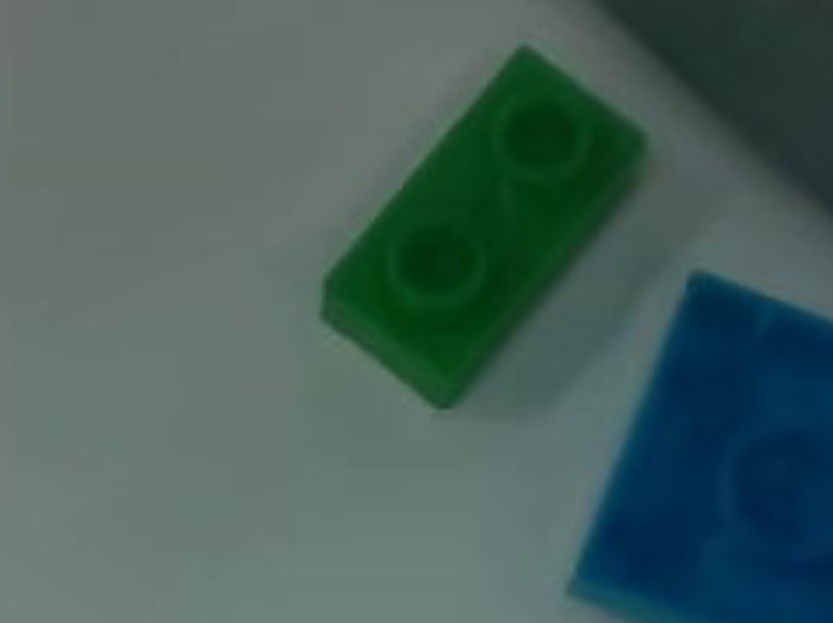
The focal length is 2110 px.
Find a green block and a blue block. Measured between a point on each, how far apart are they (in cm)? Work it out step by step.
Green block: pixel (519, 187), depth ≈ 20.6 cm
Blue block: pixel (789, 502), depth ≈ 20.2 cm
Difference in the image plane ≈ 4.0 cm
Depth difference = 20.6 − 20.2 = 0.4 cm
Distance = √(difference in the image plane² + depth difference²) = √(4.0² + 0.4²) = 4.0 cm
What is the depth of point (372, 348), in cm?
21.0
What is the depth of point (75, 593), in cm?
20.7
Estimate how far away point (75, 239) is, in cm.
21.4
